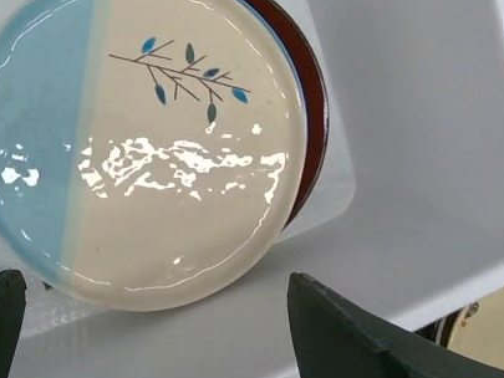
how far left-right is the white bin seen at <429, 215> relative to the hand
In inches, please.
right 6.6 in

